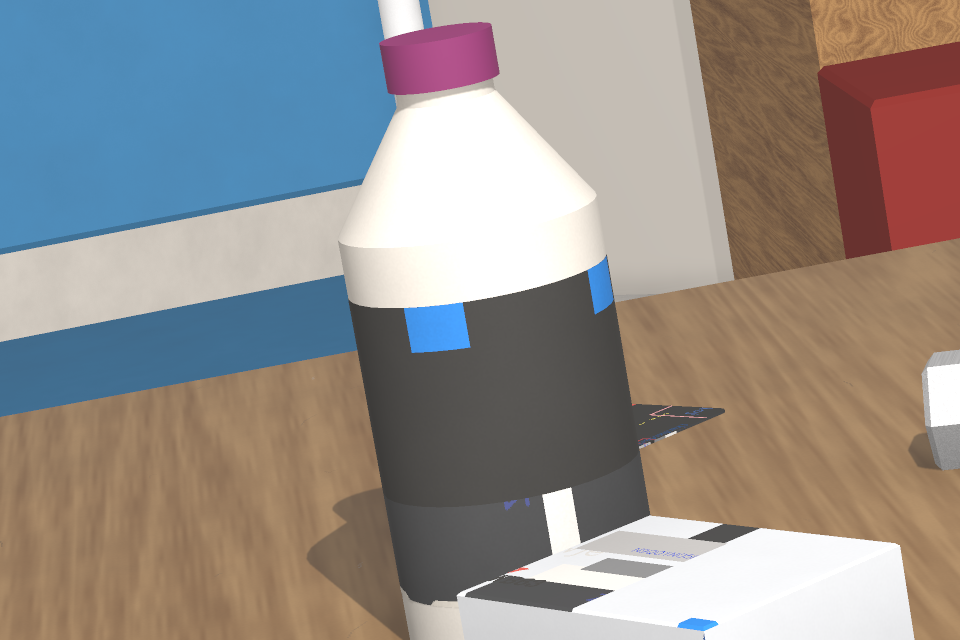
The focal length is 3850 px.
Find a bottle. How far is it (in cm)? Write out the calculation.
Pixel: (483, 334)
Edges: (433, 27), (528, 564)
Size in the image = √((528 - 433)² + (564 - 27)²) = 545 px
Physical size ≈ 14.3 cm
Distance = focal length · physical size / size in the image = 3850 · 14.3 / 545 = 101.0 cm
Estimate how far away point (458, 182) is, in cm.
99.2
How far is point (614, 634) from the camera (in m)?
0.929
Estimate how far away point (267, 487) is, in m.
1.247
